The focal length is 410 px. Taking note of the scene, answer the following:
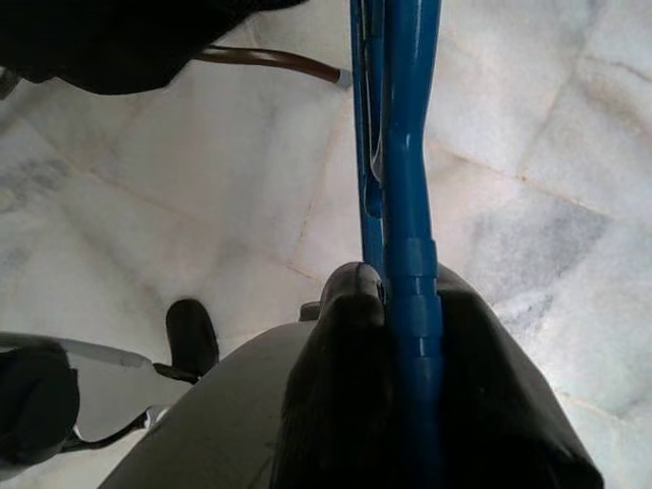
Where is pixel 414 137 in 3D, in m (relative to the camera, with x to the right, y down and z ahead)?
(0.015, -0.018, 0.071)

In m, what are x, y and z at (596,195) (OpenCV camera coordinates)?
(0.385, -0.065, 0.583)

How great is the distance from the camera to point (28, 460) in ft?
0.948

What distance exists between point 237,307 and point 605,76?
0.625 metres

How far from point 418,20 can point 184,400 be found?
0.130 meters

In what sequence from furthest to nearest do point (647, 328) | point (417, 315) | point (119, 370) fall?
point (647, 328)
point (119, 370)
point (417, 315)

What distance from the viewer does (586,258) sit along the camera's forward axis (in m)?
0.583

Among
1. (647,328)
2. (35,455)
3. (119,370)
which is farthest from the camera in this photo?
(647,328)

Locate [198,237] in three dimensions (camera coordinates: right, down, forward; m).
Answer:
(-0.192, -0.004, 0.620)

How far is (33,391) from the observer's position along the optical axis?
11.54 inches

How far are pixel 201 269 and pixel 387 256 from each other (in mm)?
587

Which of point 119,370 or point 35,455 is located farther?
point 119,370

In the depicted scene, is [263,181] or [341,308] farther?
[263,181]

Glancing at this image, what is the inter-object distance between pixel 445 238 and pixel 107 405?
0.458m

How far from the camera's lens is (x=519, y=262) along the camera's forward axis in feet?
1.935

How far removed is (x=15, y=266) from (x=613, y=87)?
0.940m

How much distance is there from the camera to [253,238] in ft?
2.007

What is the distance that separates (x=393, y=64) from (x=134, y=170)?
641 millimetres

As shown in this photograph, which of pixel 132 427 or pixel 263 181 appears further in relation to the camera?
pixel 263 181

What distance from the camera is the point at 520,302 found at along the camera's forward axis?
59.0cm

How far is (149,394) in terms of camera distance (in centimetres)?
42.1

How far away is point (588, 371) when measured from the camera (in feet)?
1.914

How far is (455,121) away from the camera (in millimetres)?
594
